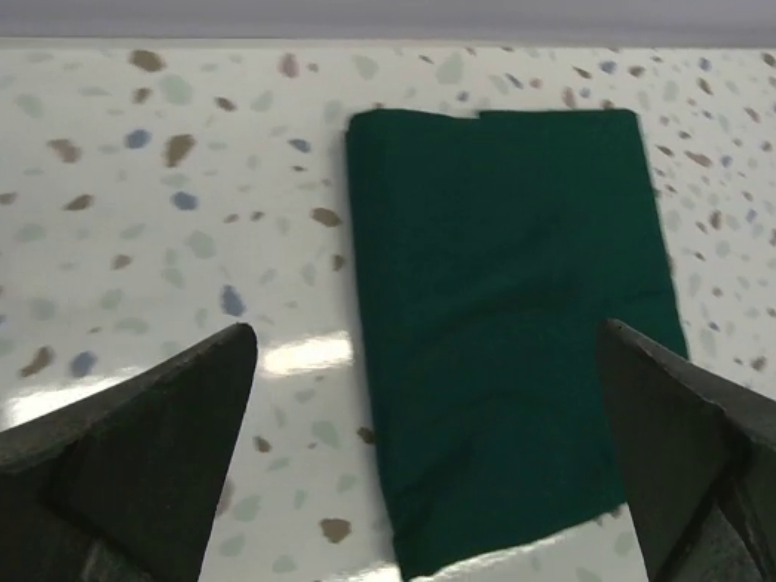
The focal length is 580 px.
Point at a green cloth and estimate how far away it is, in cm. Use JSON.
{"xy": [509, 233], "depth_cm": 45.6}
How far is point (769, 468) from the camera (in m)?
0.069
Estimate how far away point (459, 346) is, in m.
0.415
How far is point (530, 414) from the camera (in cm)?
41.6
